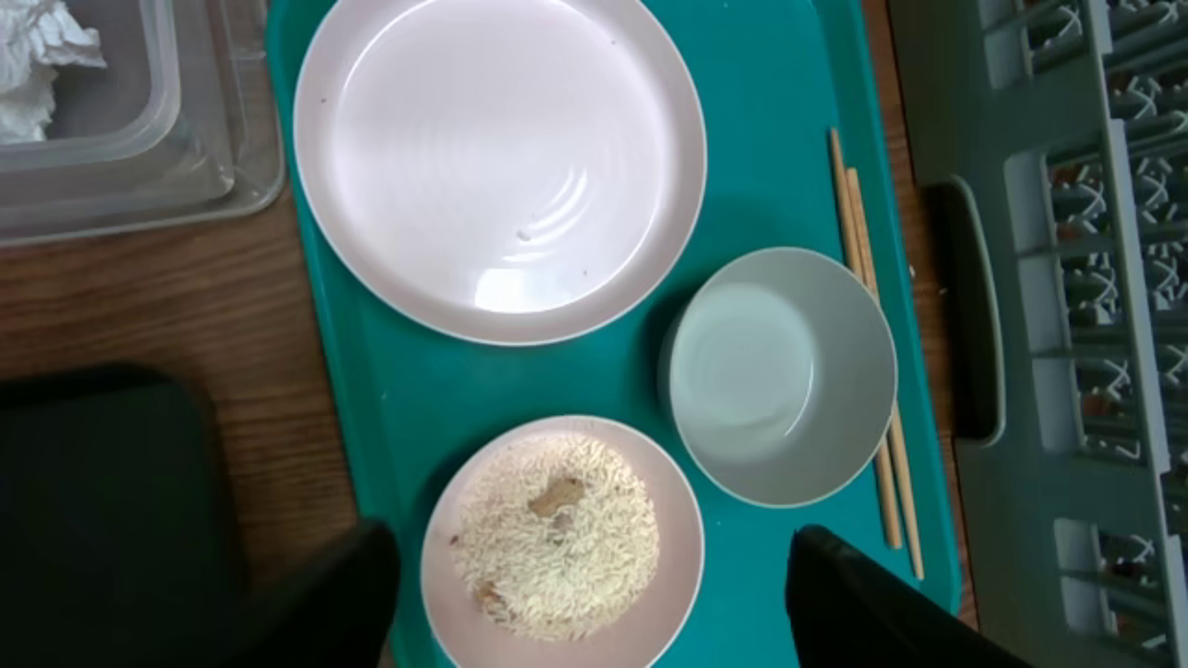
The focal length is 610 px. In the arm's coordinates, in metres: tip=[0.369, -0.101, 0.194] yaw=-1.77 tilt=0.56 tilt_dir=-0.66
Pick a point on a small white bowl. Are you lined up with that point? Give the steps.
Small white bowl: at (776, 360)
Where the gripper would land: (482, 423)
Error right in the image ≈ 0.155 m
Error up in the image ≈ 0.031 m
Image right, in the arm's axes = (cos(yaw), sin(yaw)) = (cos(-1.77), sin(-1.77)) = (-0.198, -0.980)
Image up, in the arm's axes = (-sin(yaw), cos(yaw)) = (0.980, -0.198)
Move = error right × image right + error up × image up = 0.155 × (-0.198, -0.980) + 0.031 × (0.980, -0.198) = (0.000, -0.158) m
Target = tip + move = (0.369, -0.101) + (0.000, -0.158) = (0.369, -0.259) m
Length of the move = √(0.000² + (-0.158)²) = 0.158 m
Lined up (within 0.02 m)? 0.158 ≥ 0.02, so no
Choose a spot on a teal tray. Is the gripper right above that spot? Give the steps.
Teal tray: at (435, 392)
Where the gripper would land: (482, 423)
Error right in the image ≈ -0.022 m
Error up in the image ≈ 0.015 m
Image right, in the arm's axes = (cos(yaw), sin(yaw)) = (cos(-1.77), sin(-1.77)) = (-0.198, -0.980)
Image up, in the arm's axes = (-sin(yaw), cos(yaw)) = (0.980, -0.198)
Move = error right × image right + error up × image up = -0.022 × (-0.198, -0.980) + 0.015 × (0.980, -0.198) = (0.019, 0.019) m
Target = tip + move = (0.369, -0.101) + (0.019, 0.019) = (0.388, -0.082) m
Length of the move = √(0.019² + 0.019²) = 0.027 m
Lined up (within 0.02 m)? 0.027 ≥ 0.02, so no
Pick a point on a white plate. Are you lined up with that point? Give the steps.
White plate: at (502, 128)
Where the gripper would land: (482, 423)
Error right in the image ≈ 0.006 m
Error up in the image ≈ 0.140 m
Image right, in the arm's axes = (cos(yaw), sin(yaw)) = (cos(-1.77), sin(-1.77)) = (-0.198, -0.980)
Image up, in the arm's axes = (-sin(yaw), cos(yaw)) = (0.980, -0.198)
Move = error right × image right + error up × image up = 0.006 × (-0.198, -0.980) + 0.140 × (0.980, -0.198) = (0.136, -0.034) m
Target = tip + move = (0.369, -0.101) + (0.136, -0.034) = (0.505, -0.135) m
Length of the move = √(0.136² + (-0.034)²) = 0.140 m
Lined up (within 0.02 m)? 0.140 ≥ 0.02, so no
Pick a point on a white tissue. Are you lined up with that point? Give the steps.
White tissue: at (43, 38)
Where the gripper would land: (482, 423)
Error right in the image ≈ -0.160 m
Error up in the image ≈ 0.144 m
Image right, in the arm's axes = (cos(yaw), sin(yaw)) = (cos(-1.77), sin(-1.77)) = (-0.198, -0.980)
Image up, in the arm's axes = (-sin(yaw), cos(yaw)) = (0.980, -0.198)
Move = error right × image right + error up × image up = -0.160 × (-0.198, -0.980) + 0.144 × (0.980, -0.198) = (0.173, 0.128) m
Target = tip + move = (0.369, -0.101) + (0.173, 0.128) = (0.542, 0.027) m
Length of the move = √(0.173² + 0.128²) = 0.215 m
Lined up (within 0.02 m)? 0.215 ≥ 0.02, so no
